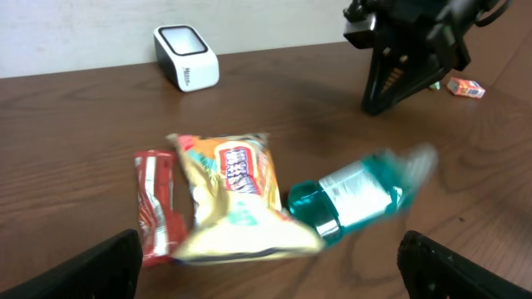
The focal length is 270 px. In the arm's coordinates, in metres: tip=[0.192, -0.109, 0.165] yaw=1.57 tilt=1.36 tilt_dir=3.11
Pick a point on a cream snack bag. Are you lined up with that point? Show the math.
Cream snack bag: pixel (244, 231)
Spot straight below the gripper: below the image
Gap right in the image ~ -0.003 m
Gap up in the image ~ 0.089 m
Image right, in the arm's axes = (cos(yaw), sin(yaw)) = (cos(1.57), sin(1.57)) = (0.001, 1.000)
Image up, in the arm's axes = (-sin(yaw), cos(yaw)) = (-1.000, 0.001)
Move = gap right * image right + gap up * image up = -0.003 * (0.001, 1.000) + 0.089 * (-1.000, 0.001) = (-0.089, -0.003) m
Target = tip + move = (0.192, -0.109) + (-0.089, -0.003) = (0.103, -0.112) m
Distance to move = sqrt((-0.089)**2 + (-0.003)**2) = 0.089 m
Lined up (within 0.02 m)? 0.089 >= 0.02, so no
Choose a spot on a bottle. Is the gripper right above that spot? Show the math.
Bottle: pixel (368, 191)
Spot straight below the gripper: below the image
Gap right in the image ~ 0.121 m
Gap up in the image ~ 0.141 m
Image right, in the arm's axes = (cos(yaw), sin(yaw)) = (cos(1.57), sin(1.57)) = (0.001, 1.000)
Image up, in the arm's axes = (-sin(yaw), cos(yaw)) = (-1.000, 0.001)
Move = gap right * image right + gap up * image up = 0.121 * (0.001, 1.000) + 0.141 * (-1.000, 0.001) = (-0.141, 0.121) m
Target = tip + move = (0.192, -0.109) + (-0.141, 0.121) = (0.051, 0.012) m
Distance to move = sqrt((-0.141)**2 + 0.121**2) = 0.186 m
Lined up (within 0.02 m)? 0.186 >= 0.02, so no
